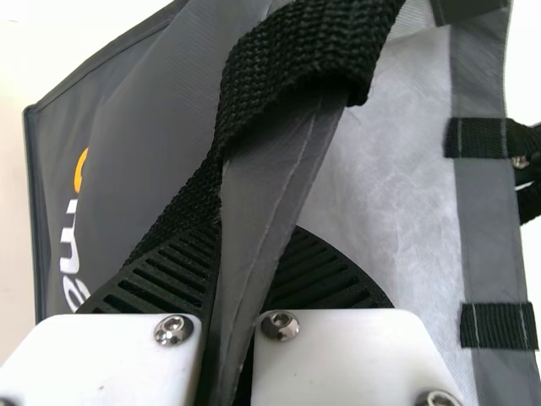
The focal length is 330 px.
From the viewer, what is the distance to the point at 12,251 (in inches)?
15.72

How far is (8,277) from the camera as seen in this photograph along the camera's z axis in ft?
1.280

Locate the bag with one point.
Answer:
(270, 194)

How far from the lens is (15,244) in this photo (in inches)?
15.90

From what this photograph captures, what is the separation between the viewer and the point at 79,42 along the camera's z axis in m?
0.517

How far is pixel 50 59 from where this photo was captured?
0.488 metres

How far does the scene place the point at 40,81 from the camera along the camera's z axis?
0.470 metres

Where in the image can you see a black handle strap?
[296, 50]

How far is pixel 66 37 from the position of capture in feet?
1.674
